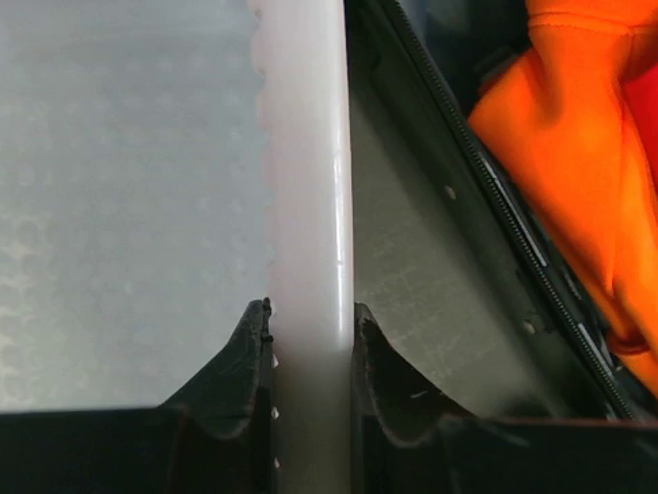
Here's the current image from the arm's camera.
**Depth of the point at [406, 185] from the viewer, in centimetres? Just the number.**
32.9

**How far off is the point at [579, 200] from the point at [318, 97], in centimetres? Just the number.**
18.4

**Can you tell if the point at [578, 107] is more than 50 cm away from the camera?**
Nope

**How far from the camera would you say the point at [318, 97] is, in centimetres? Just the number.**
10.4

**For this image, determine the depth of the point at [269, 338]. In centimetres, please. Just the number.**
11.2

